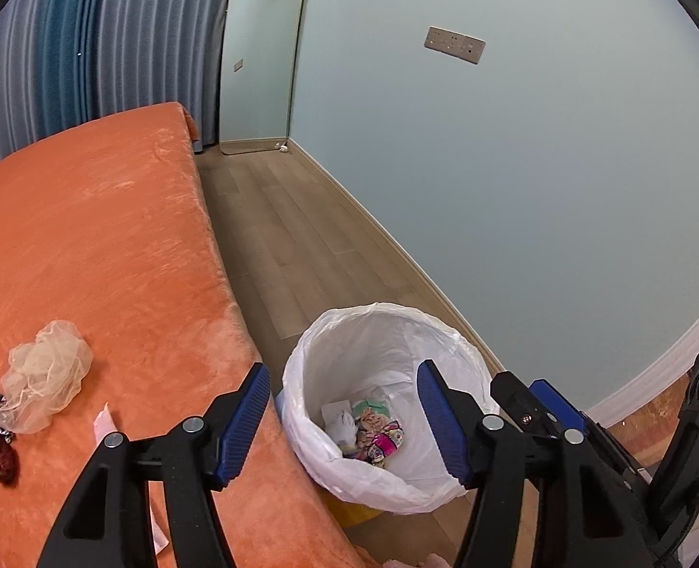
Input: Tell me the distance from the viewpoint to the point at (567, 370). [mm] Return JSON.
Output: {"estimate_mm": 697}
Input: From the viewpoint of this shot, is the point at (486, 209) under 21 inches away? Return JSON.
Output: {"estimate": false}
